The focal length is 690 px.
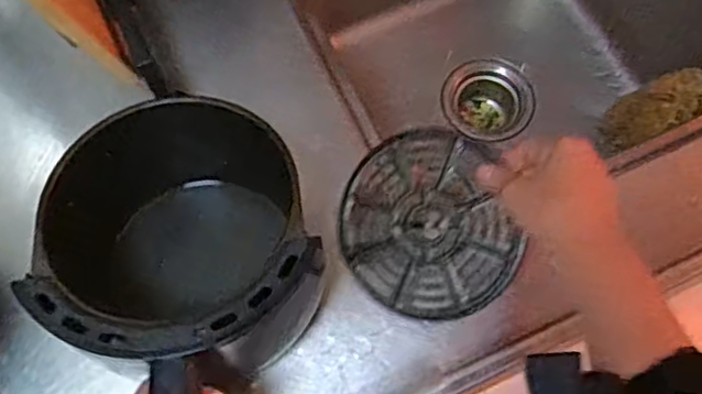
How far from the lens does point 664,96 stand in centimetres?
72.2

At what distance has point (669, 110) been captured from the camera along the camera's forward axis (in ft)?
2.34

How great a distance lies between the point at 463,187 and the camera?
1.681 ft

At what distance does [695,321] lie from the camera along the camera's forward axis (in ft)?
4.87

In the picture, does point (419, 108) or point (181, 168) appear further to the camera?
point (419, 108)

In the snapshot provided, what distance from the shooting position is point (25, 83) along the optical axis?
664 millimetres

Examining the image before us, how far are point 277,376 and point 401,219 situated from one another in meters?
0.15

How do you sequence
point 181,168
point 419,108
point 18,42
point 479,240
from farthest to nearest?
point 419,108 → point 18,42 → point 181,168 → point 479,240

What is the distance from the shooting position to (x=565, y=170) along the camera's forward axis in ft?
1.42

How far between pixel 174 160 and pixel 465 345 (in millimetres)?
275

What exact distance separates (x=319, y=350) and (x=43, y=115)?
0.36m

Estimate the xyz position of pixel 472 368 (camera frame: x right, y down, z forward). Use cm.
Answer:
(9.2, 13.0, 52.5)

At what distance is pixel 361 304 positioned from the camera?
1.760 feet

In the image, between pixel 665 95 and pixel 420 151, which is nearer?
pixel 420 151

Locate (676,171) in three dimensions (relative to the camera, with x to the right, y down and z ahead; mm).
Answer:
(276, -22, 587)

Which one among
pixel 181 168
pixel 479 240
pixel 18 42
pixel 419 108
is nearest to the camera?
pixel 479 240

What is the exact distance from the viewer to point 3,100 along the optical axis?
0.66 meters

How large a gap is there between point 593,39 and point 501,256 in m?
0.50

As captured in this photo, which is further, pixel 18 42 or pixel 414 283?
pixel 18 42

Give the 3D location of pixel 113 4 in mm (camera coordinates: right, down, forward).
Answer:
(-189, -153, 551)

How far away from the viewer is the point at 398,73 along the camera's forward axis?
830 mm

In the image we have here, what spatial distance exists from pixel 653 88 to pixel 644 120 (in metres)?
0.04

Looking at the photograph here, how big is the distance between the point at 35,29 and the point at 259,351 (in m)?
0.39
